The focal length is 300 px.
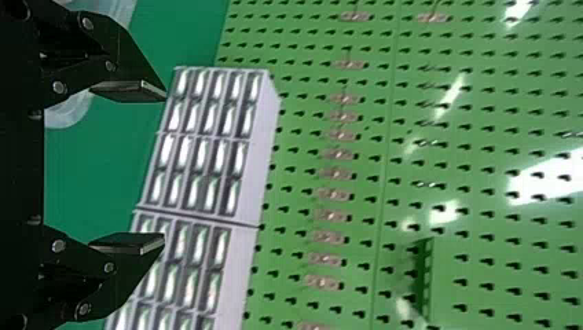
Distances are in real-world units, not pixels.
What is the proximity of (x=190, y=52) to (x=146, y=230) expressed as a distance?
0.437 metres

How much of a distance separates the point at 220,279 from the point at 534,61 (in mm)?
855

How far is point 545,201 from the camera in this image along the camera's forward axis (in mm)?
622

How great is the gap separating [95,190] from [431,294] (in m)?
0.629

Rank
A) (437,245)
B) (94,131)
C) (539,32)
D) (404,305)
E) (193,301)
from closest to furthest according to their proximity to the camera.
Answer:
1. (94,131)
2. (193,301)
3. (437,245)
4. (404,305)
5. (539,32)

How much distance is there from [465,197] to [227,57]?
0.712 m

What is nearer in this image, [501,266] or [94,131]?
[94,131]

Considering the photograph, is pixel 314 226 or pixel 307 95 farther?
pixel 307 95

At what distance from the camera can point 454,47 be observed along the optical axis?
0.741 metres

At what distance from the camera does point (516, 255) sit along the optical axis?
0.606m

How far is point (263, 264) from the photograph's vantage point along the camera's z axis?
686 millimetres

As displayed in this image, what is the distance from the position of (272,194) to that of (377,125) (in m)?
0.304

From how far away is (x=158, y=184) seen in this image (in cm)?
61.1

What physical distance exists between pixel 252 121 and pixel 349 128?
256 millimetres

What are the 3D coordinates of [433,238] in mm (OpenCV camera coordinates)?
(278, 140, 582)

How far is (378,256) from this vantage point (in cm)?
65.0

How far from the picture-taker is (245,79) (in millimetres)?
639

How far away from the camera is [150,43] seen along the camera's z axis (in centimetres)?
59.9

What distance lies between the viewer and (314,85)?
0.779 meters

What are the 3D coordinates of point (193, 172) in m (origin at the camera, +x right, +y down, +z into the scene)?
(-0.202, 0.010, 0.603)

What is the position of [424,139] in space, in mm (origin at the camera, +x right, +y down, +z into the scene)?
(309, -66, 697)

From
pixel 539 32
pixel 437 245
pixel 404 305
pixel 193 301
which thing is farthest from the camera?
pixel 539 32

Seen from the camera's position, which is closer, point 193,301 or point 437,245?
point 193,301
